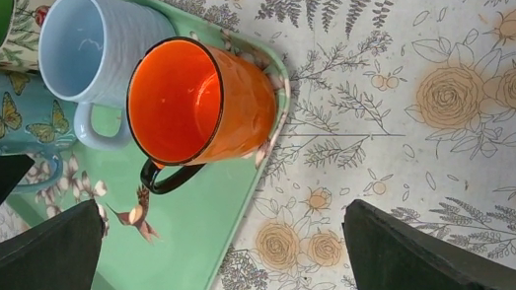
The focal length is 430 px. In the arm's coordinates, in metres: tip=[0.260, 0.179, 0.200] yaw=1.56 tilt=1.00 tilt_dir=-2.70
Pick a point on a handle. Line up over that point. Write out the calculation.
Handle: pixel (160, 187)
Going straight down, the gripper lands at: (376, 176)
Offset right in the picture ≈ -0.149 m
Offset up in the picture ≈ -0.011 m
Picture right, in the arm's axes = (cos(yaw), sin(yaw)) = (cos(1.56), sin(1.56)) = (0.011, 1.000)
Picture up, in the arm's axes = (-sin(yaw), cos(yaw)) = (-1.000, 0.011)
Move = offset right · picture right + offset up · picture up = -0.149 · (0.011, 1.000) + (-0.011) · (-1.000, 0.011) = (0.009, -0.149) m
Target = tip + move = (0.260, 0.179) + (0.009, -0.149) = (0.269, 0.030) m
Length of the move = √(0.009² + (-0.149)²) = 0.149 m
Already lined up (within 0.02 m)? 0.149 ≥ 0.02, so no
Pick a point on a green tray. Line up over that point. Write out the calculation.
Green tray: pixel (151, 284)
Going straight down, the gripper lands at: (376, 176)
Offset right in the picture ≈ -0.220 m
Offset up in the picture ≈ -0.117 m
Picture right, in the arm's axes = (cos(yaw), sin(yaw)) = (cos(1.56), sin(1.56)) = (0.011, 1.000)
Picture up, in the arm's axes = (-sin(yaw), cos(yaw)) = (-1.000, 0.011)
Move = offset right · picture right + offset up · picture up = -0.220 · (0.011, 1.000) + (-0.117) · (-1.000, 0.011) = (0.115, -0.221) m
Target = tip + move = (0.260, 0.179) + (0.115, -0.221) = (0.375, -0.042) m
Length of the move = √(0.115² + (-0.221)²) = 0.249 m
Already lined up (within 0.02 m)? 0.249 ≥ 0.02, so no
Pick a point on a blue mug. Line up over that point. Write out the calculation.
Blue mug: pixel (3, 115)
Going straight down, the gripper lands at: (376, 176)
Offset right in the picture ≈ -0.309 m
Offset up in the picture ≈ 0.052 m
Picture right, in the arm's axes = (cos(yaw), sin(yaw)) = (cos(1.56), sin(1.56)) = (0.011, 1.000)
Picture up, in the arm's axes = (-sin(yaw), cos(yaw)) = (-1.000, 0.011)
Move = offset right · picture right + offset up · picture up = -0.309 · (0.011, 1.000) + 0.052 · (-1.000, 0.011) = (-0.055, -0.308) m
Target = tip + move = (0.260, 0.179) + (-0.055, -0.308) = (0.205, -0.129) m
Length of the move = √((-0.055)² + (-0.308)²) = 0.313 m
Already lined up (within 0.02 m)? 0.313 ≥ 0.02, so no
